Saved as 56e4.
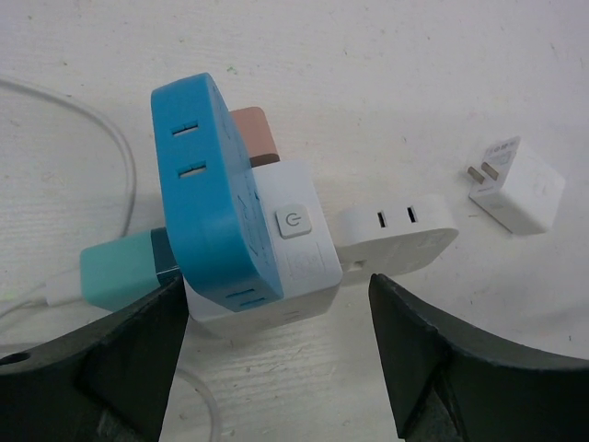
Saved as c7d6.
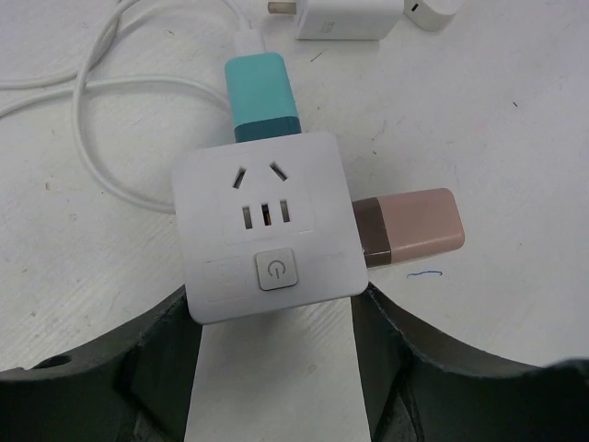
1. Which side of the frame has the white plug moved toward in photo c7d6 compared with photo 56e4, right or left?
Left
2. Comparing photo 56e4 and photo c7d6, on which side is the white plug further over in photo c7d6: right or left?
Left
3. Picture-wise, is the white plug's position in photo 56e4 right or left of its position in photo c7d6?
Right
